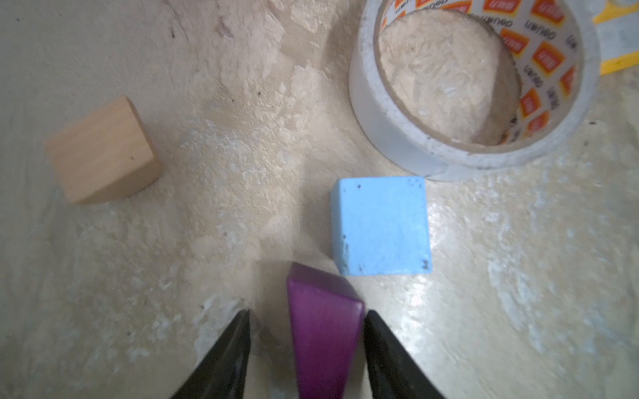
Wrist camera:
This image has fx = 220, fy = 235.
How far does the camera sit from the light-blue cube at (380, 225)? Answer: 7.5 cm
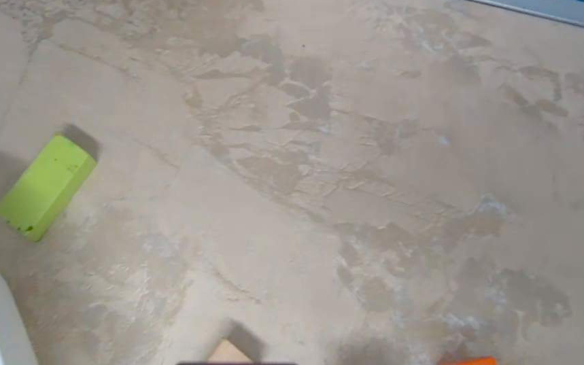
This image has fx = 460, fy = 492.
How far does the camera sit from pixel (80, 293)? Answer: 26.8 cm
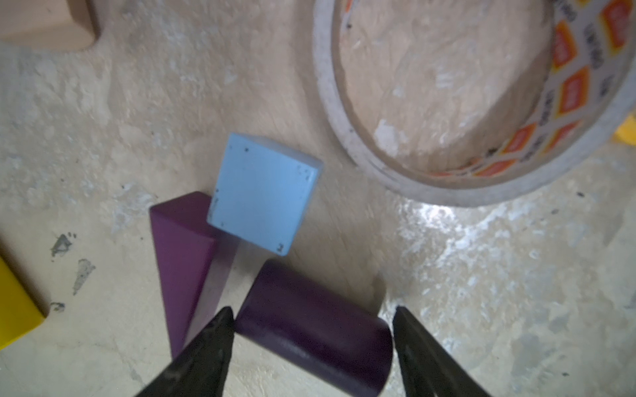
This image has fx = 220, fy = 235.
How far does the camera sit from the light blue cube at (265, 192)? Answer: 7.4 cm
